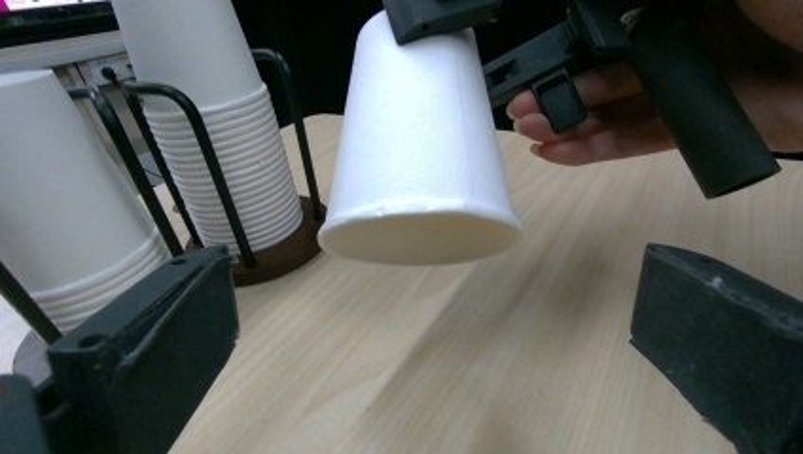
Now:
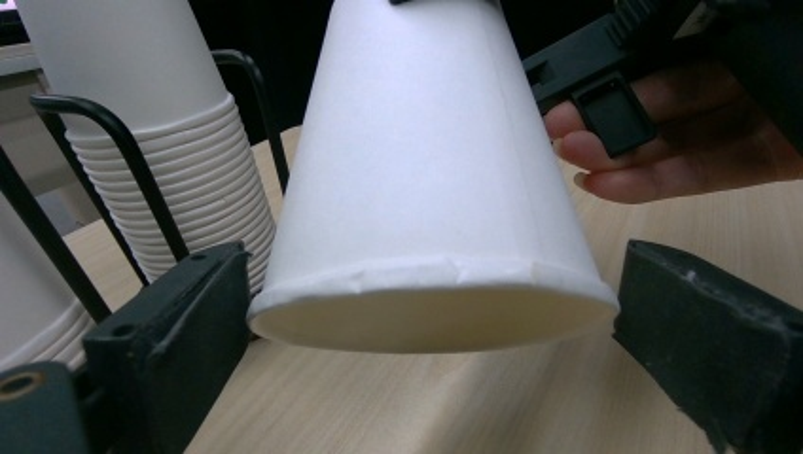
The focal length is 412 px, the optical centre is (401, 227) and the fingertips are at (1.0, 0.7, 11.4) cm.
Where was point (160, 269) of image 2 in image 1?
[209, 219]
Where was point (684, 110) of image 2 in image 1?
[611, 97]
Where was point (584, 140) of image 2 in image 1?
[537, 120]
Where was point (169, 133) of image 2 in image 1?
[222, 111]
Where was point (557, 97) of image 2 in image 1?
[521, 87]
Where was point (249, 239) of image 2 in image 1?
[277, 197]
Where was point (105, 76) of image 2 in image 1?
[176, 66]
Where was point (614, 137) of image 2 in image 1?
[560, 117]
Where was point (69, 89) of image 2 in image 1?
[151, 77]
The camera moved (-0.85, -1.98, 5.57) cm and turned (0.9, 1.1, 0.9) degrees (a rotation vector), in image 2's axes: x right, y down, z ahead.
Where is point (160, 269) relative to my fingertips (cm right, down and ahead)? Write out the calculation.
Match in image 1: (209, 219)
Lens distortion: small
Without the rotation = (209, 219) rotated by (-0.9, -1.1, -0.9) degrees = (199, 229)
Disparity in y = 229 - 269 = -40 px
Pixels from centre = 229 - 227 = 2 px
Depth = (focal length · move down - pixels from centre · move ahead) / disparity = (412 · (-1.98) - 2 · 5.57) / (-40) = (-815.76 - 11.14) / (-40) = -826.9 / (-40) = 20.7 cm
Right of the camera = (x - centre x) · depth / focal length = (160 - 401) · 20.7 / 412 = -12.1 cm
Down from the camera = (y - centre y) · depth / focal length = (269 - 227) · 20.7 / 412 = 2.1 cm
Offset = (right, down, depth) - fingertips = (-12.1, 2.1, 20.7) - (1.0, 0.7, 11.4) = (-13.1, 1.4, 9.3) cm
Between the fingers? no
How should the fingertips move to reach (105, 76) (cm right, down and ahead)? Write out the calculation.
Match in image 1: (176, 66)
Lens distortion: small
Without the rotation = (176, 66) rotated by (-0.9, -1.1, -0.9) degrees = (165, 75)
Disparity in x = 165 - 105 = 60 px
Pixels from centre = 165 - 401 = -236 px
Depth = (focal length · move right - pixels from centre · move ahead) / disparity = (412 · (-0.85) - (-236) · 5.57) / 60 = (-350.2 - (-1314.52)) / 60 = 964.32 / 60 = 16.1 cm
Right of the camera ≈ -11.8 cm
Down from the camera ≈ -5.9 cm
Offset = (right, down, depth) - fingertips = (-11.8, -5.9, 16.1) - (1.0, 0.7, 11.4) = (-12.8, -6.6, 4.7) cm
Between the fingers? no
